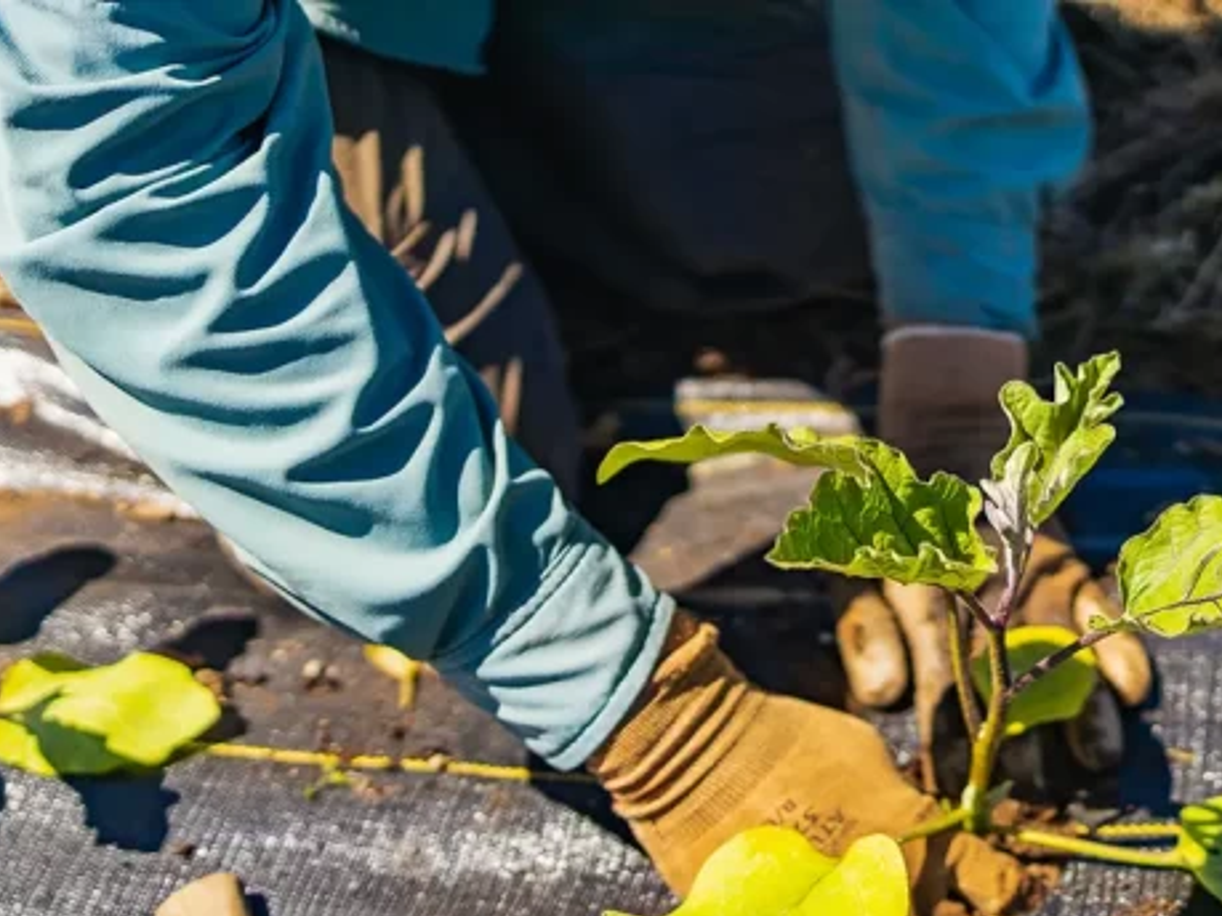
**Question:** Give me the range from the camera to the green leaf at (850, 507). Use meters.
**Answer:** around 0.877 m

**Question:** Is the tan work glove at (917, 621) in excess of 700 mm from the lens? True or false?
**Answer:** true

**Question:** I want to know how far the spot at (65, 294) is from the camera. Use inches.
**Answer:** around 36.3 in

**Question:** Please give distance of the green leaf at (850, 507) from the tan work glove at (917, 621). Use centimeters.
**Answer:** around 22.4 cm

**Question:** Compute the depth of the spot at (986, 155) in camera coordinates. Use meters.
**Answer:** around 1.179 m

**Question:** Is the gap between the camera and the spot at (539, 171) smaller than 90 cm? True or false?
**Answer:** false

